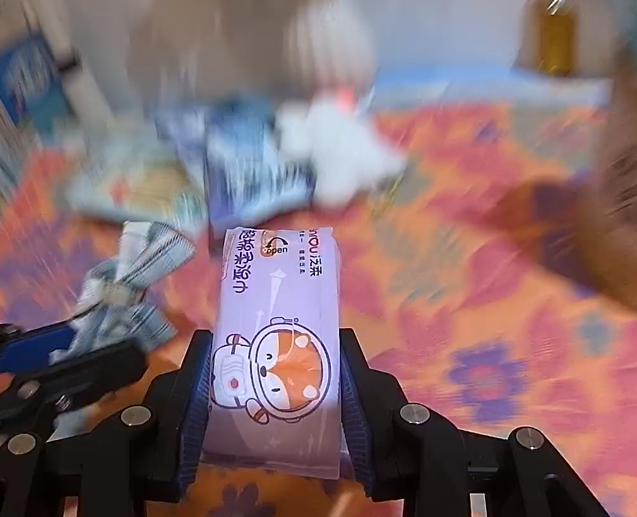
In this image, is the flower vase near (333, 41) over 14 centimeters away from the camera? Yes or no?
yes

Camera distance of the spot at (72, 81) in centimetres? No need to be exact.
41 centimeters

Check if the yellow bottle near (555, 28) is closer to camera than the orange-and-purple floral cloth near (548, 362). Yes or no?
no

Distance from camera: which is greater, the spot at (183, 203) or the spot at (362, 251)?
the spot at (183, 203)

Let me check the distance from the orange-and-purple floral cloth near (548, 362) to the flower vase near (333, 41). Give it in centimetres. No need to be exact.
30 centimeters

